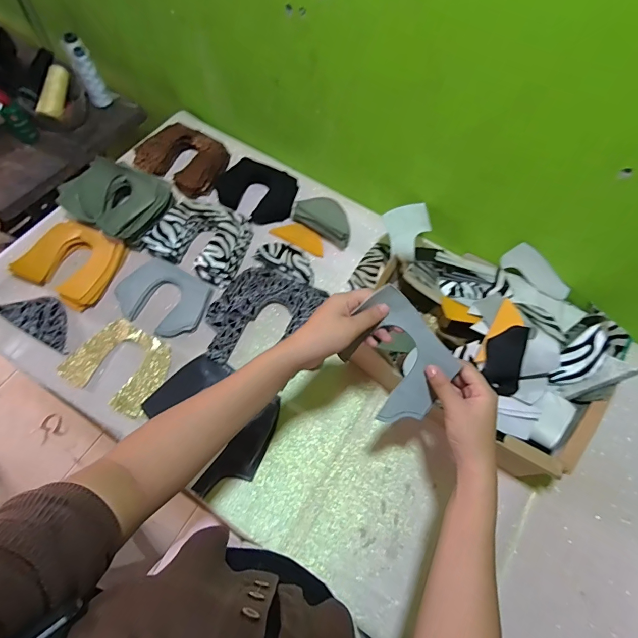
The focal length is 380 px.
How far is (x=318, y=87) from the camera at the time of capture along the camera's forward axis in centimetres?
62.6

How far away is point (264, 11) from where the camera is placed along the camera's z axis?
0.571 metres

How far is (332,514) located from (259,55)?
28.58 inches

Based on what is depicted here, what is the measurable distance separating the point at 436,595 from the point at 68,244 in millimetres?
751

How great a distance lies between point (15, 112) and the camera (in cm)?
73.5

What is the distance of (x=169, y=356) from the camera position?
616 millimetres

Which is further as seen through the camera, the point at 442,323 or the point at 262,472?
the point at 442,323

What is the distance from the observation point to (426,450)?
58.1 cm

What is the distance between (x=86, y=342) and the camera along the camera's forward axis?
62.5cm

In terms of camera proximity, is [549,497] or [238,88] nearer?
[549,497]

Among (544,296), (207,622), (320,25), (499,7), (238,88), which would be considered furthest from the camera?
(238,88)

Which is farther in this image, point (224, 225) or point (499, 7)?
point (224, 225)

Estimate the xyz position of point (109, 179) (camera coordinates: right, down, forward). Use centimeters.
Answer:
(-37.8, -25.1, 69.0)

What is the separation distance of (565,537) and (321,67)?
781mm

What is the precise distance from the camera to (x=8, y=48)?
796 mm

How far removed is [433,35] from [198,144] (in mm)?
496

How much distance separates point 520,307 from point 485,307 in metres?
0.049

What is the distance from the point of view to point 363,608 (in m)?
0.489

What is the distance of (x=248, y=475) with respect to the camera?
551 millimetres

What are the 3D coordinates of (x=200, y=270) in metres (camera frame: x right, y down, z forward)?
(-0.207, -0.085, 0.667)

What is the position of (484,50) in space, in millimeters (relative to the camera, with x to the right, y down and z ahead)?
(213, -346, 491)

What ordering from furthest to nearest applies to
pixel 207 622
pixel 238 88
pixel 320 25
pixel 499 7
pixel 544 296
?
pixel 238 88, pixel 544 296, pixel 320 25, pixel 499 7, pixel 207 622

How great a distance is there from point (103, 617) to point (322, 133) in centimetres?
71.4
